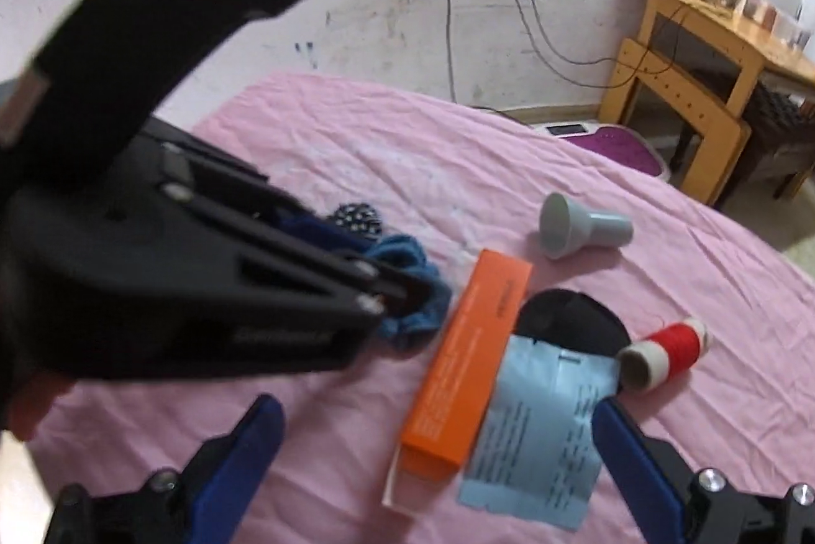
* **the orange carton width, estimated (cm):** 2.3
